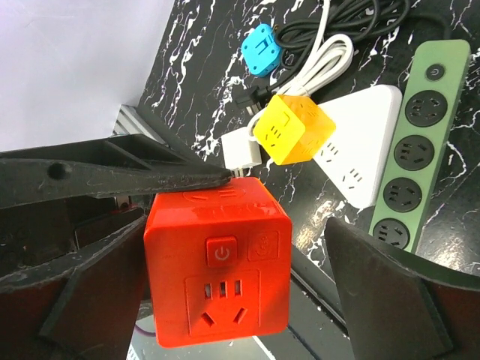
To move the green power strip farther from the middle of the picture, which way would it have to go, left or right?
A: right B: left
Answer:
A
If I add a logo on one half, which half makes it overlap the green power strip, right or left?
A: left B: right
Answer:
B
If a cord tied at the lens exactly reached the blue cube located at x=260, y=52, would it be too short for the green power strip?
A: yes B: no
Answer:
B
